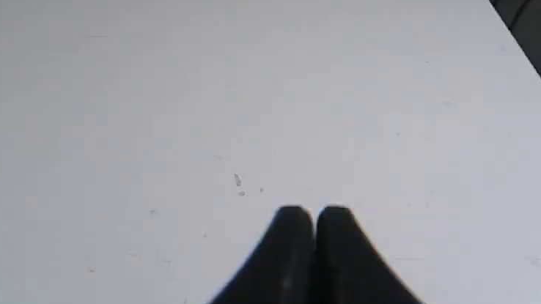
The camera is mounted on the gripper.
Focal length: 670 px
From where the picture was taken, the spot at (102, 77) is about 44 cm away.
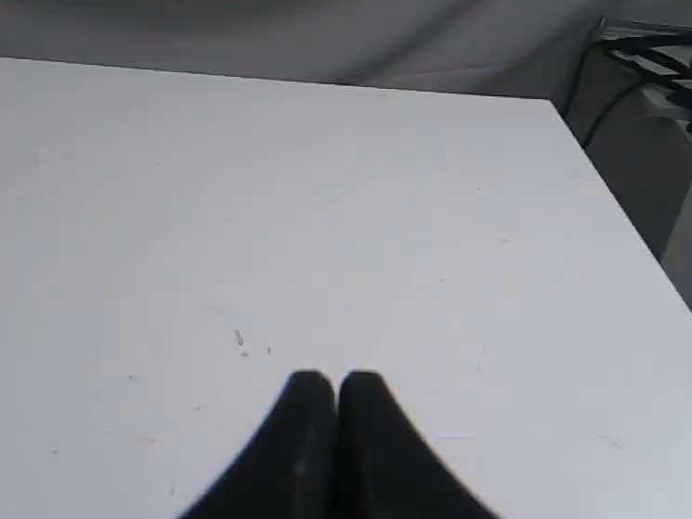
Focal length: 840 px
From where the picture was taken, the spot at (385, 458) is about 9 cm away.
